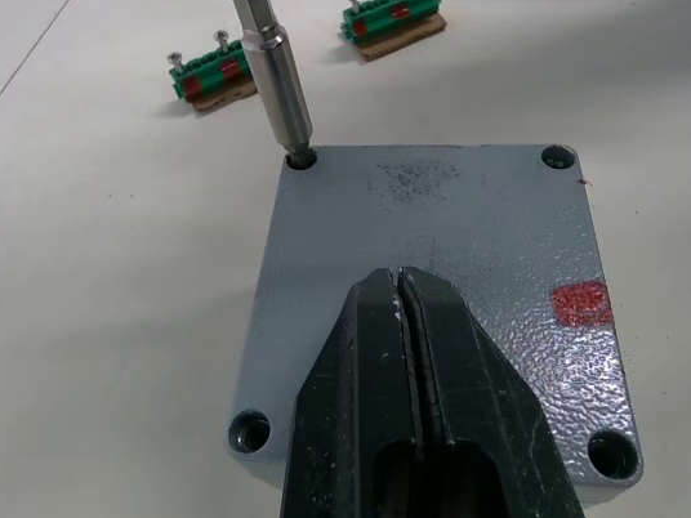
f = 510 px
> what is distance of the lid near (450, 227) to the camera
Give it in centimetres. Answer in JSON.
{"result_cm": 11.0}
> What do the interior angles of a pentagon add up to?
540 degrees
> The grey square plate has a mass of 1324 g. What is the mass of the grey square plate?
The grey square plate has a mass of 1324 g.
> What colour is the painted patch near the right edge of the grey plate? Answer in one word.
Red
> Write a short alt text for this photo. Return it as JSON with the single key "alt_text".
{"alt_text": "A metal driver tip in a corner hole of a grey square plate, seen past a robot's dark gripper, with green screw holders behind"}
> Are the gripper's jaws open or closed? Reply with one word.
Closed
